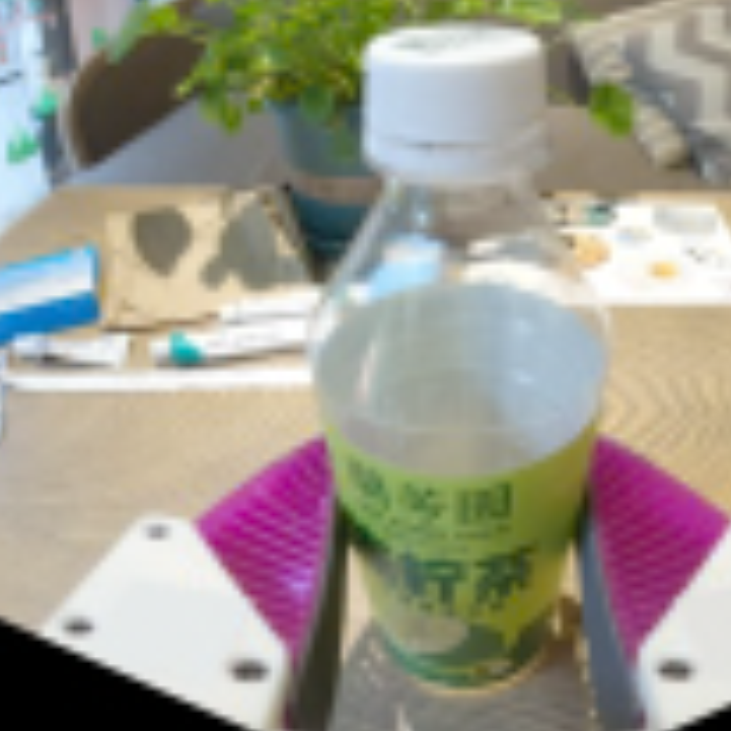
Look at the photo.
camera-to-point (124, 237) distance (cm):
42.2
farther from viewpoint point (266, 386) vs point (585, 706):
point (266, 386)
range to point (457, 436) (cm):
9.8
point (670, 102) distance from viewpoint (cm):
97.8
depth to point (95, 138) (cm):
109.1
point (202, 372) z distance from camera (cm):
37.3
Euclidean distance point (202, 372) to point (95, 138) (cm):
94.4
